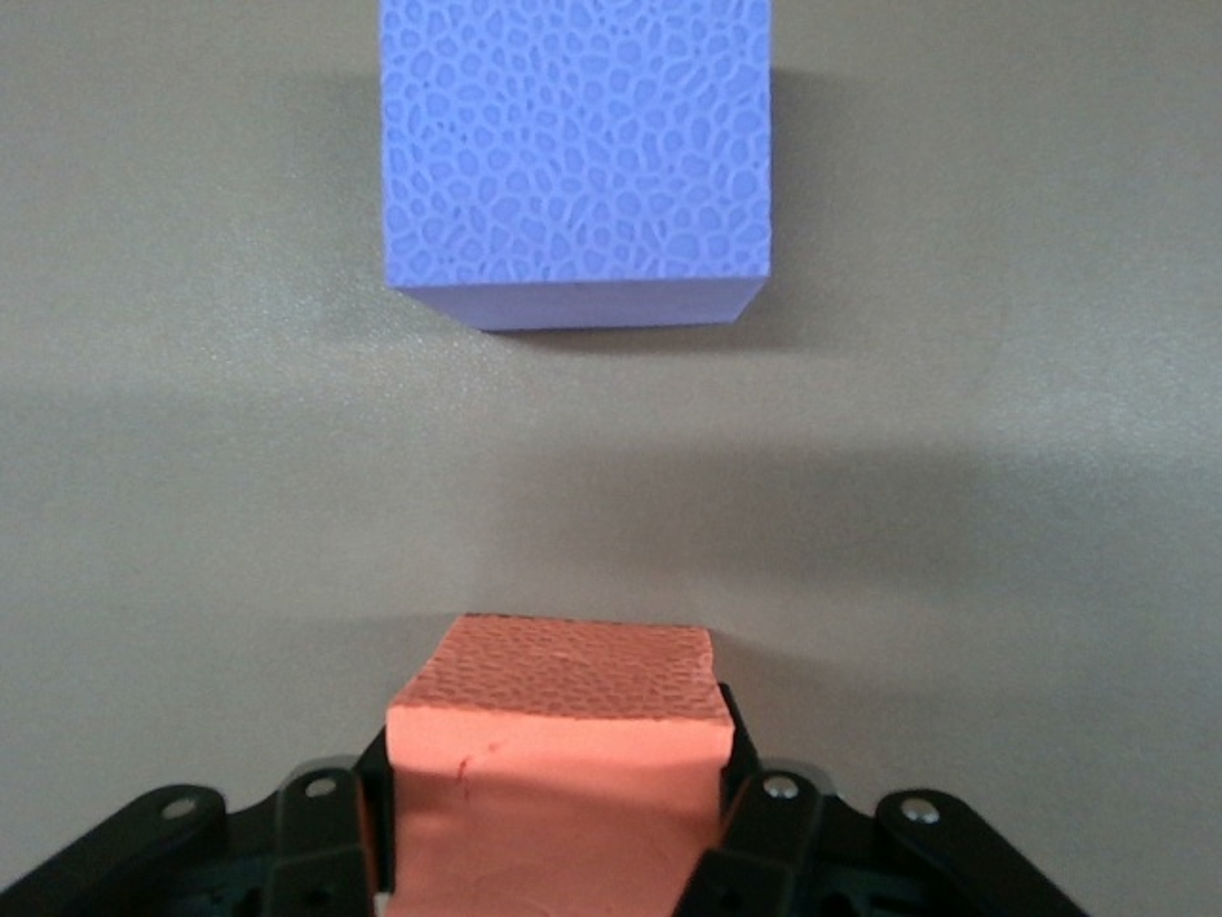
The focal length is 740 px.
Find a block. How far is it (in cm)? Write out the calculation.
Pixel: (579, 144)
Opposite edges: (384, 165), (768, 165)
Span in the image = 768 - 384 = 384 px
Physical span ≈ 5.8 cm
Distance from the camera = focal length × physical span / span in the image = 740 × 5.8 / 384 = 11.2 cm
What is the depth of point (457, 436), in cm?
17.3
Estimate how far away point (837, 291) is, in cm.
16.7
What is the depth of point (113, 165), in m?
0.173
